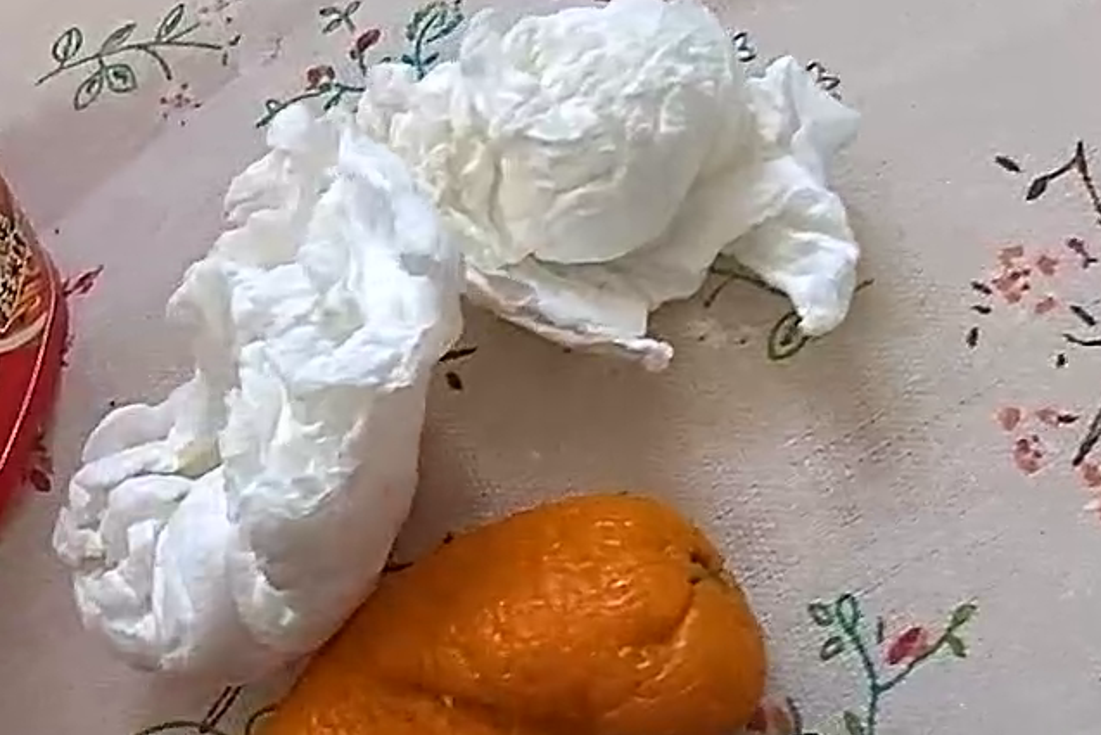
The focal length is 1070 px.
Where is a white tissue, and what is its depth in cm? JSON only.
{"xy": [225, 524], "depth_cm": 11.4}
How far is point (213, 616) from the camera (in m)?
0.115
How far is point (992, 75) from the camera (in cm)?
14.1
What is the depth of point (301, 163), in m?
0.126
